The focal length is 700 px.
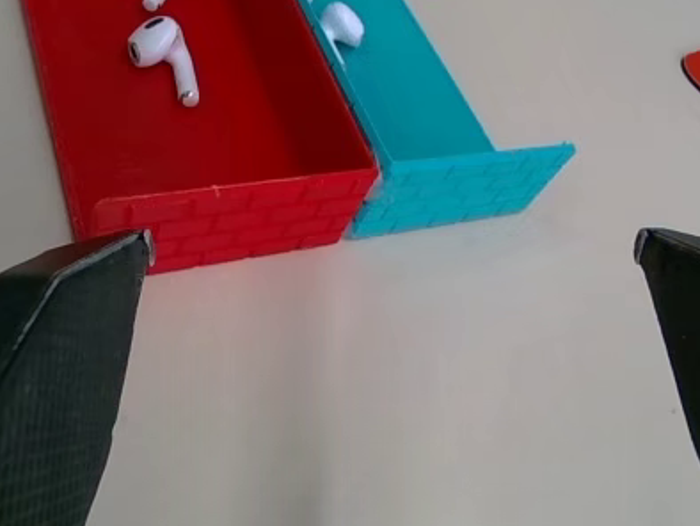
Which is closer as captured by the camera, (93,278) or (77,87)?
(93,278)

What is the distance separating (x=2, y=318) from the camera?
0.221 feet

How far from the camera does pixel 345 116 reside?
20.4 cm

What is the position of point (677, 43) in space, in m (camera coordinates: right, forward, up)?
(0.186, 0.383, 0.124)

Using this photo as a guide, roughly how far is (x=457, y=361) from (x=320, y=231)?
0.057 meters

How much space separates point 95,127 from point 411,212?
10.1cm

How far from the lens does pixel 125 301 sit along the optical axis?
9.3 centimetres

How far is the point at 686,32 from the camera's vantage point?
1.293ft

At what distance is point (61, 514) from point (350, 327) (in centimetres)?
13.9

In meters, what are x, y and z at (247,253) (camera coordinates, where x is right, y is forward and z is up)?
(-0.030, 0.206, 0.003)

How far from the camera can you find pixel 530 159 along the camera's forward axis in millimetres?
226

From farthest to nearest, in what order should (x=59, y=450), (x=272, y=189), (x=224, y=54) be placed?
(x=224, y=54), (x=272, y=189), (x=59, y=450)

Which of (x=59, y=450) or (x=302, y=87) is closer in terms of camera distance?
(x=59, y=450)

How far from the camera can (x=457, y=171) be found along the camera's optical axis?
213 millimetres

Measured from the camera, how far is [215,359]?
189 millimetres

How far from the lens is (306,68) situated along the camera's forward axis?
8.67 inches

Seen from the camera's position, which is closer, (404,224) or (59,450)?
(59,450)

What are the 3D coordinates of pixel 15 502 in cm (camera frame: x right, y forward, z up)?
(-3.0, 6.4, -2.1)

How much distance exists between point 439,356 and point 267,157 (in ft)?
0.275

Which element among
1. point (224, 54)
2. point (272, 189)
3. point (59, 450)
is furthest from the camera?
point (224, 54)

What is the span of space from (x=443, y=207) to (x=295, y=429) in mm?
88

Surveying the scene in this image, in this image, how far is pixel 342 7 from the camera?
26.3cm

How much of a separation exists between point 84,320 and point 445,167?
5.72 inches
